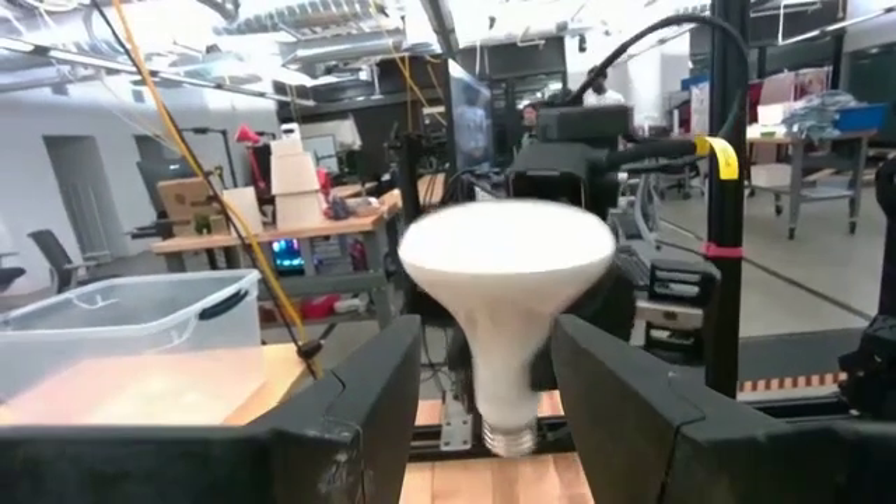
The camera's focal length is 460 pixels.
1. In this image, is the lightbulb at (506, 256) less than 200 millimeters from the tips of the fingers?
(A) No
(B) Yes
B
